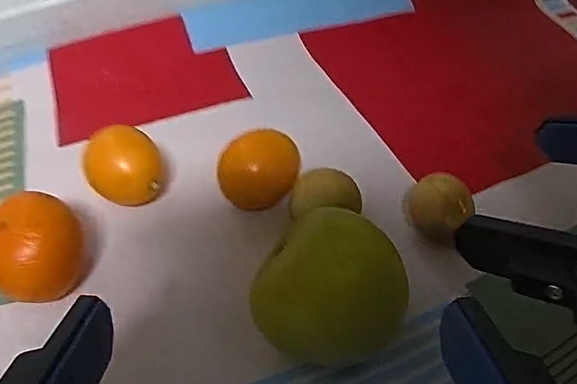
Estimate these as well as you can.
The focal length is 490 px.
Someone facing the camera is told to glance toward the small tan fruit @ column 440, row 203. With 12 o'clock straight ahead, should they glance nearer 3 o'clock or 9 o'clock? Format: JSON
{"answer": "9 o'clock"}
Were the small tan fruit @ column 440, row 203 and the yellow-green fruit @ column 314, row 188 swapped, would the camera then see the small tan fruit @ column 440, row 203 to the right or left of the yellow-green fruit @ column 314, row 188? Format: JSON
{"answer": "left"}
